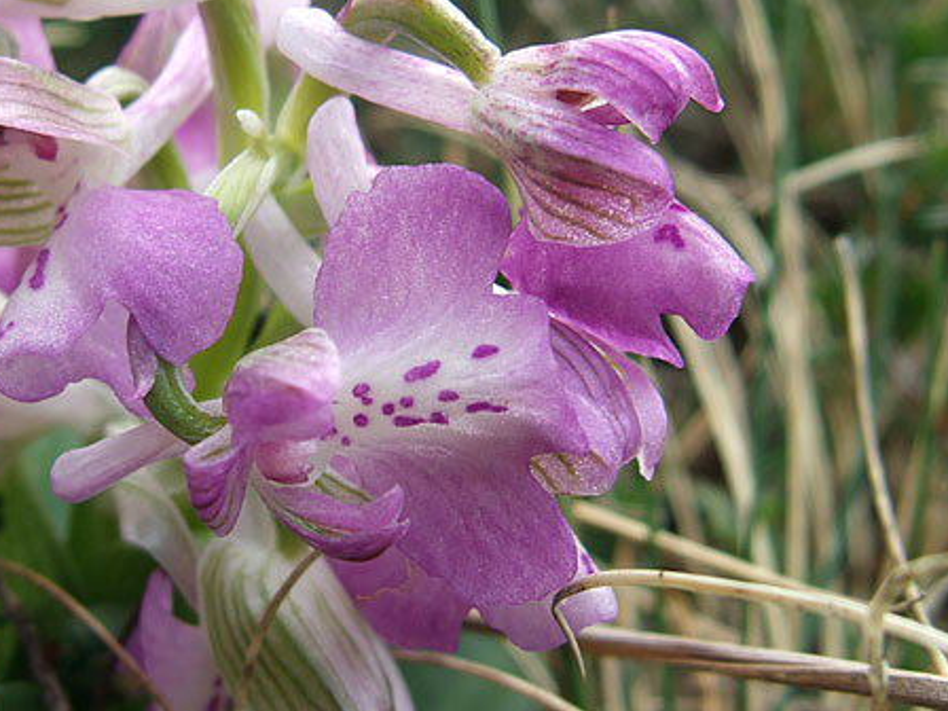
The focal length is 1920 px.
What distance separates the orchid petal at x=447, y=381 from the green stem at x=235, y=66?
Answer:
The distance is about 0.8 inches.
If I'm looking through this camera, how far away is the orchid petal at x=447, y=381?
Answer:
I'd estimate 3.1 inches.
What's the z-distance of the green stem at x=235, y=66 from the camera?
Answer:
Looks like 3.5 inches.
